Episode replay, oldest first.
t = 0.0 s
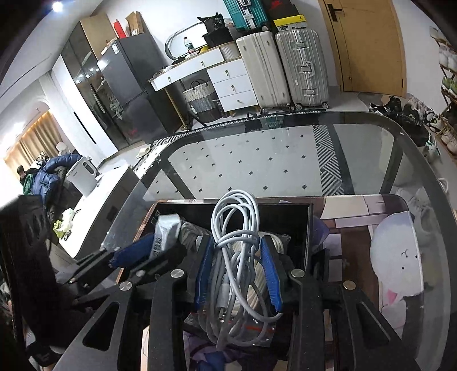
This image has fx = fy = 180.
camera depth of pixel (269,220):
0.16 m.
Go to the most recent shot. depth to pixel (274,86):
1.22 m.
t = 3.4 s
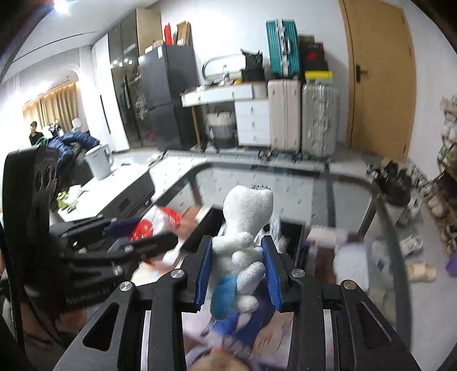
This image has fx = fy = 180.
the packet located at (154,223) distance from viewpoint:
0.16 m.
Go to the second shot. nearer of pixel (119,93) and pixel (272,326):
Pixel (272,326).
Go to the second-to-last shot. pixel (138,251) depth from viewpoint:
0.15 m.
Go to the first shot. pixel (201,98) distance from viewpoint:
1.52 m.
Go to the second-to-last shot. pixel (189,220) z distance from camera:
0.20 m.
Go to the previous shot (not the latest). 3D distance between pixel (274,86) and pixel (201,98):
0.73 m.
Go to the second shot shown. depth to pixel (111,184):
0.85 m.
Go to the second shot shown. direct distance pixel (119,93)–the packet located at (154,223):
3.00 m.
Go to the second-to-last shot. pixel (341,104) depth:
1.21 m.
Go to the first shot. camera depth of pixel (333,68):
1.24 m.
